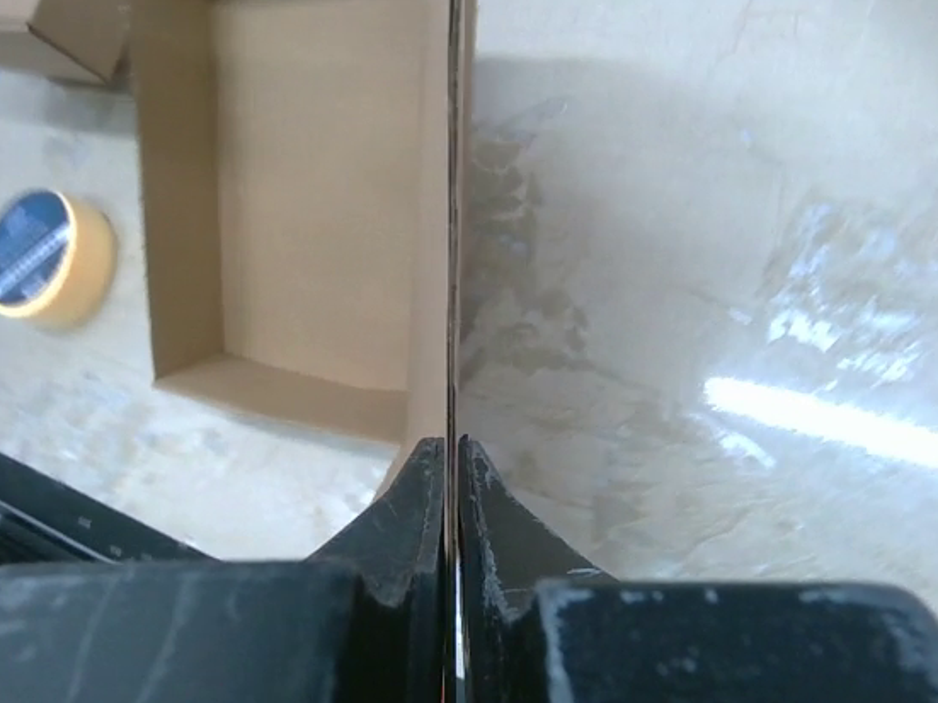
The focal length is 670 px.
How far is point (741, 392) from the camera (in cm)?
33.5
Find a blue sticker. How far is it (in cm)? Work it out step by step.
Pixel: (29, 239)
Opposite edges: (5, 306), (47, 190)
Span in pixels = √((47 - 5)² + (306 - 190)²) = 123 px
Physical span ≈ 9.3 cm
Distance = focal length × physical span / span in pixels = 670 × 9.3 / 123 = 50.7 cm
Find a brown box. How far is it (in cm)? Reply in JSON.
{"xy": [38, 11], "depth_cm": 41.4}
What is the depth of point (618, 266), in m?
0.371
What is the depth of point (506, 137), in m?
0.412
